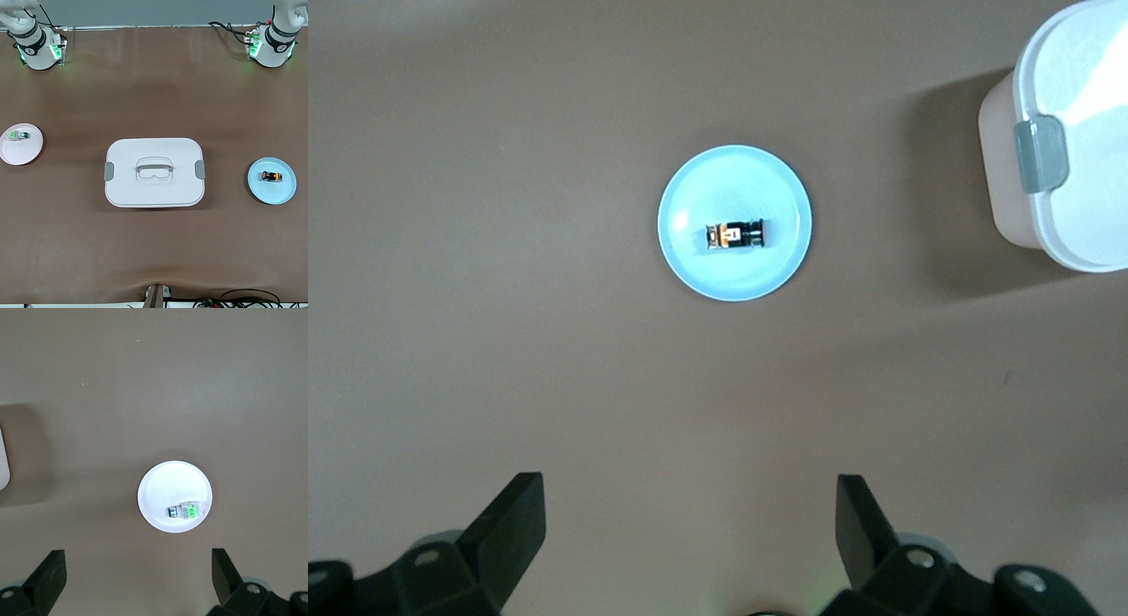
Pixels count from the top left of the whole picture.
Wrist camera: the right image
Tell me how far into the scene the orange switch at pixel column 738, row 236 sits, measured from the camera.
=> The camera is 586mm from the orange switch at pixel column 738, row 236.
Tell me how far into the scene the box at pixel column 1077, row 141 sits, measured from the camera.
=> The camera is 440mm from the box at pixel column 1077, row 141.
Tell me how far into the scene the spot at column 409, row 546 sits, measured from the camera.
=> The camera is 706mm from the spot at column 409, row 546.
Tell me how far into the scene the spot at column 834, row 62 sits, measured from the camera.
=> The camera is 585mm from the spot at column 834, row 62.
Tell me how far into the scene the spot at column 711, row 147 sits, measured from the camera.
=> The camera is 607mm from the spot at column 711, row 147.
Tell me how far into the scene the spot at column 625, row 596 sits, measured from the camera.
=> The camera is 700mm from the spot at column 625, row 596.
